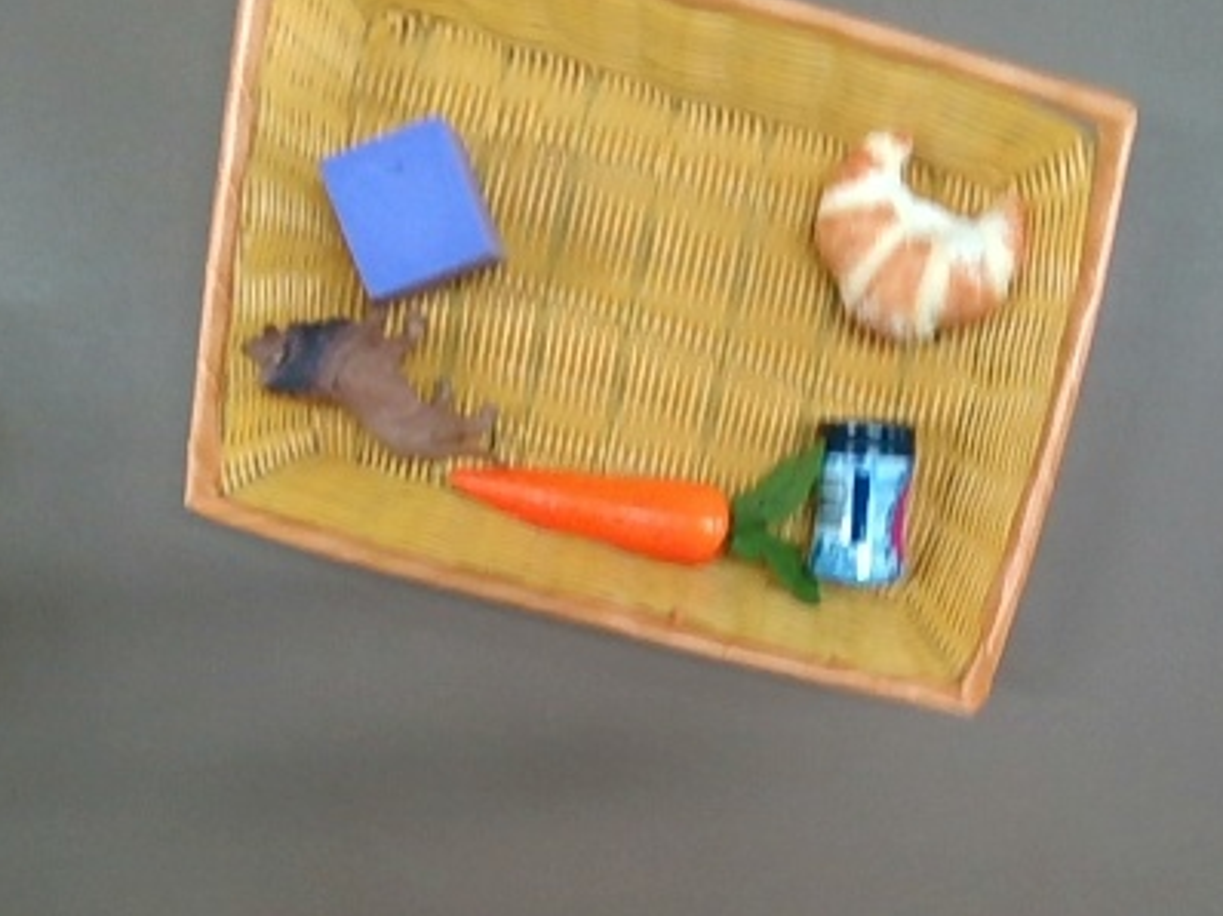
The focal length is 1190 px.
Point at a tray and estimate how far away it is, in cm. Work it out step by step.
Position in the image: (1000, 502)
Edges: (215, 187), (1071, 410)
Size in pixels = sqrt((1071 - 215)**2 + (410 - 187)**2) = 885 px
True size ~ 39.7 cm
Depth = focal length * true size / size in pixels = 1190 * 39.7 / 885 = 53.4 cm
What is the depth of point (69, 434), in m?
0.61
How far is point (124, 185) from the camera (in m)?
0.58
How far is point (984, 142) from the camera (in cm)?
55.7
